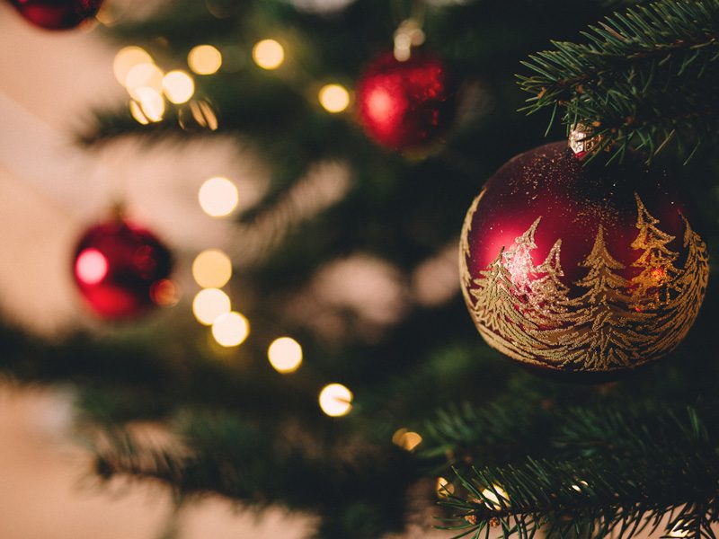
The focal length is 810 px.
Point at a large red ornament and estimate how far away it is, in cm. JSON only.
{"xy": [581, 263], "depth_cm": 25.4}
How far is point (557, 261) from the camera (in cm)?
25.5
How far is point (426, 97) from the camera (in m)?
0.347
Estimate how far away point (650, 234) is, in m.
0.255
